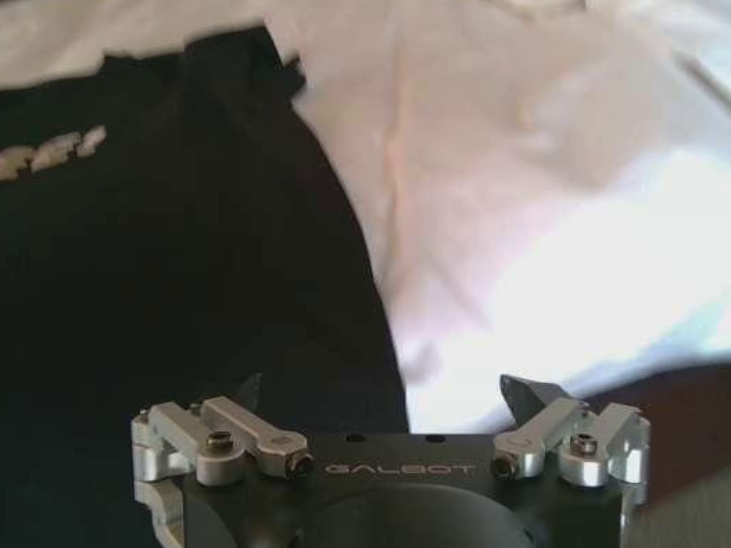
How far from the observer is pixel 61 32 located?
2.950ft

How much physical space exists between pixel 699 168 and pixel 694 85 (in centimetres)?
6.3

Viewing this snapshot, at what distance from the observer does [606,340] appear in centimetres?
30.5

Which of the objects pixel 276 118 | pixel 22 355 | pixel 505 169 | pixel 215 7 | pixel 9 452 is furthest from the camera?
pixel 215 7

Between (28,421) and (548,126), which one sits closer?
(28,421)

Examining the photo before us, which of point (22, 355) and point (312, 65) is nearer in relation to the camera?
point (22, 355)

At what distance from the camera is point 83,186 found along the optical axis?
1.272 feet

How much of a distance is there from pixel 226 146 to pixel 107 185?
89 millimetres

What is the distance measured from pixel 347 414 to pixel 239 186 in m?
0.183

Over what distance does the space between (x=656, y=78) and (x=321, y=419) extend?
0.289m

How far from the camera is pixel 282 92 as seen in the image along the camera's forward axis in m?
0.460

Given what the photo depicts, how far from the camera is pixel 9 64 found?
2.336 feet

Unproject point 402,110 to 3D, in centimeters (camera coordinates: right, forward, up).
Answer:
(2.8, 40.6, 12.3)

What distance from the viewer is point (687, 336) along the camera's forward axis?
1.030 ft

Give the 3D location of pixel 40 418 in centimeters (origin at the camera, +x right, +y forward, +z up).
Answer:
(-15.6, 25.9, -7.0)

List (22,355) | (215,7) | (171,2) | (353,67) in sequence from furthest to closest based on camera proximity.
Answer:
(171,2)
(215,7)
(353,67)
(22,355)

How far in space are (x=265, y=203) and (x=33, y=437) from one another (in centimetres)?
18.0

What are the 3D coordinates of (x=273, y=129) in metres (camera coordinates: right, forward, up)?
(-0.069, 0.407, 0.109)

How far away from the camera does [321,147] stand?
15.08 inches

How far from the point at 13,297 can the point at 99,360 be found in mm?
82

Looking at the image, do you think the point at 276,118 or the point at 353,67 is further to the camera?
the point at 353,67

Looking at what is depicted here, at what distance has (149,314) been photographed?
295 millimetres

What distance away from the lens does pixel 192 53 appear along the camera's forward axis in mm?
517
